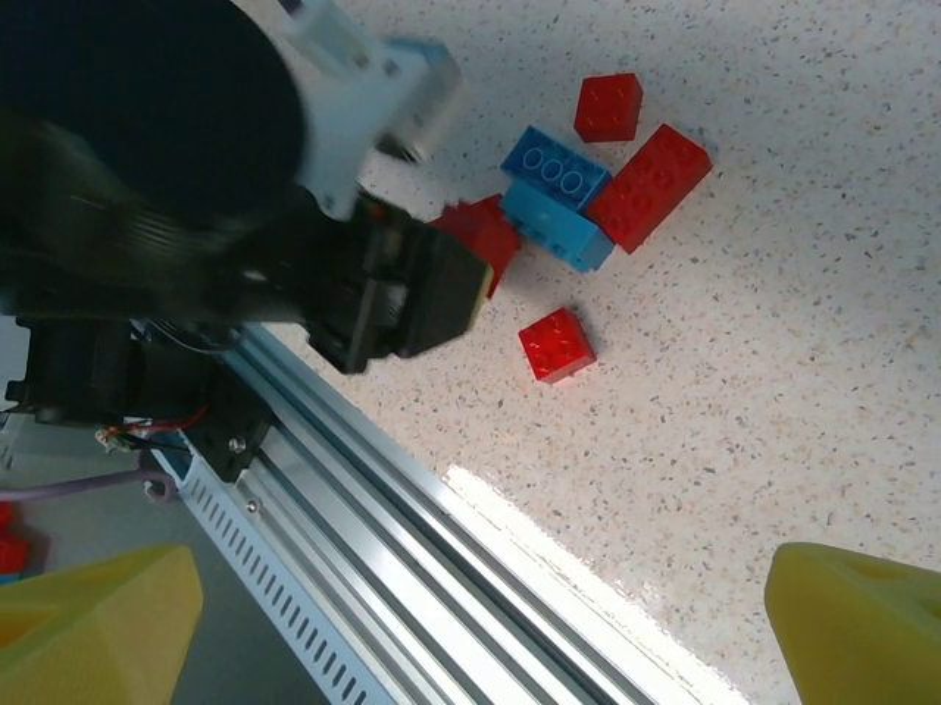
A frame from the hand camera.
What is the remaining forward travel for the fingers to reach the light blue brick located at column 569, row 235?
about 0.244 metres
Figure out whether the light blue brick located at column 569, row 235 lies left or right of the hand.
right
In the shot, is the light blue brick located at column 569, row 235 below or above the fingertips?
above
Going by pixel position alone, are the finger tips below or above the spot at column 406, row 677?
above
